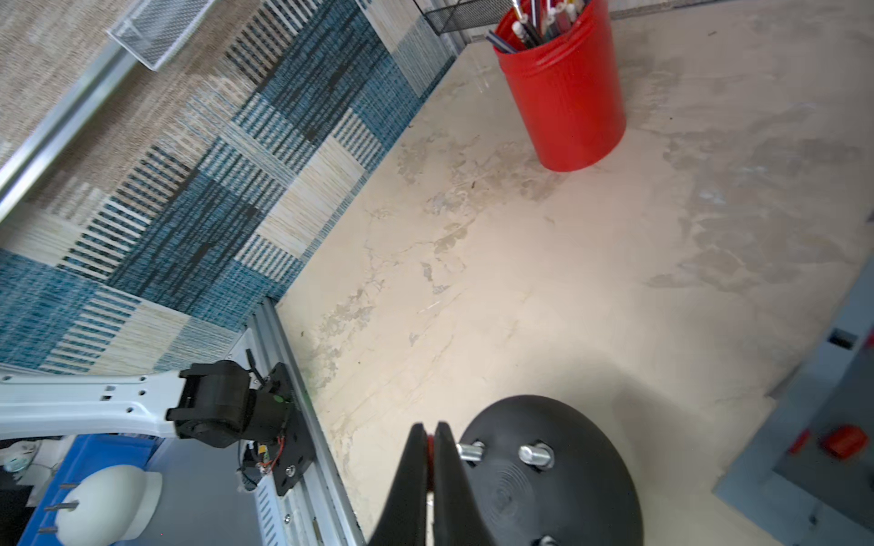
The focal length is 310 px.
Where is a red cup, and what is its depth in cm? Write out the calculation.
Pixel: (567, 94)
Edge pixels: (513, 94), (618, 78)
Apparent size = √((618 − 513)² + (94 − 78)²) = 106 px
Physical size ≈ 10.5 cm
Distance from the camera = focal length × physical size / apparent size = 310 × 10.5 / 106 = 30.7 cm
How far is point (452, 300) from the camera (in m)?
0.402
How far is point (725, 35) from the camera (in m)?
0.347
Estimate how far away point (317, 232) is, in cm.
73.0
